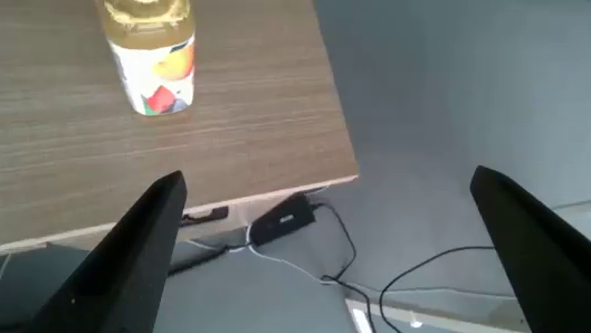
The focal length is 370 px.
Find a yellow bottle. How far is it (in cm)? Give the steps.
Position in the image: (151, 56)
Endpoints: (114, 58), (194, 58)
Apparent size = 194 - 114 = 80 px
Real size ≈ 5.4 cm
Depth = focal length · real size / apparent size = 370 · 5.4 / 80 = 25.0 cm
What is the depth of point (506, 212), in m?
0.102
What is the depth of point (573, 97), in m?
1.662
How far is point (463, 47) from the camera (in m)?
1.475
